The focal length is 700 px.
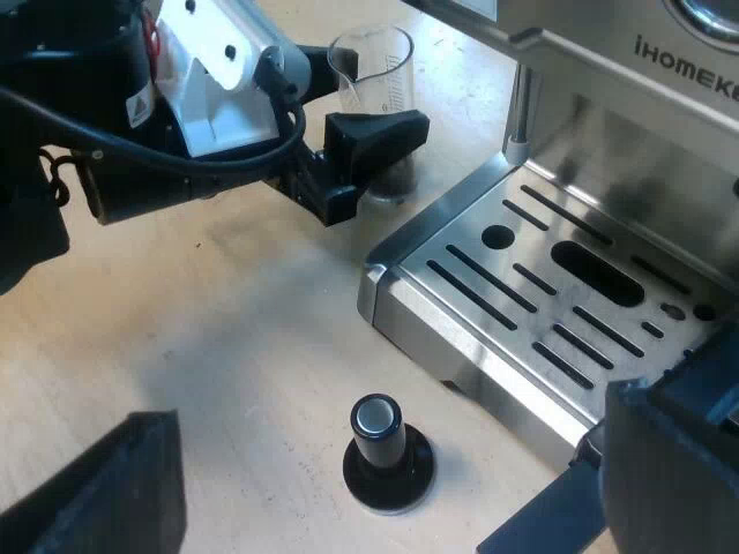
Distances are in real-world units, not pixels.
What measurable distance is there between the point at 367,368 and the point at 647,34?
0.28 metres

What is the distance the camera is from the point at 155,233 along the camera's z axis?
0.52 meters

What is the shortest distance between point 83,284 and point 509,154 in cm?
30.7

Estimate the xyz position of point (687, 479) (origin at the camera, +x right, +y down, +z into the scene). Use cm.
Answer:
(3.7, 2.3, 8.6)

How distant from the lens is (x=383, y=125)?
391 millimetres

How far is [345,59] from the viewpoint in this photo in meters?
0.45

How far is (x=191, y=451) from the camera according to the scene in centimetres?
41.3

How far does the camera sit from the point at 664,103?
192 millimetres

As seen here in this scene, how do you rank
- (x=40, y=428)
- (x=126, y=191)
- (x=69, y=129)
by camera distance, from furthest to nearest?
(x=40, y=428) > (x=126, y=191) > (x=69, y=129)

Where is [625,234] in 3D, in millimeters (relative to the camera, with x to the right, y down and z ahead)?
(137, -31, 398)

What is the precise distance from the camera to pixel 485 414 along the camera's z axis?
1.325 feet

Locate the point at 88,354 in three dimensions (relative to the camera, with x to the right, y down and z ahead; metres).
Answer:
(-0.190, 0.042, 0.463)

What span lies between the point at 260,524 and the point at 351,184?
7.51 inches

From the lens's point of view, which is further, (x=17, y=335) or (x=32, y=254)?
(x=17, y=335)

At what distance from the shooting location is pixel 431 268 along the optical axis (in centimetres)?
40.1

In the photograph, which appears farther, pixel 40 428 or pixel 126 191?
pixel 40 428

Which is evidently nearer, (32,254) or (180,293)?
(32,254)

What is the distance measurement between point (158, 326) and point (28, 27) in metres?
0.24

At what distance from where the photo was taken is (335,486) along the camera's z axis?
39.0 cm

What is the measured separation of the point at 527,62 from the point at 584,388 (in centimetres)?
18.0

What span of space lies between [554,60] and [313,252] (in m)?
0.30

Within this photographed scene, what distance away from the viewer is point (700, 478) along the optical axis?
0.08m

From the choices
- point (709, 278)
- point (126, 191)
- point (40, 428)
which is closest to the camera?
point (126, 191)
